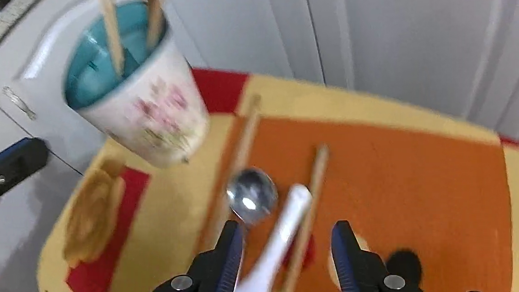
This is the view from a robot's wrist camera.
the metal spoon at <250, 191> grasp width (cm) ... 4.0
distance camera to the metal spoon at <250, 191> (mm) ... 214
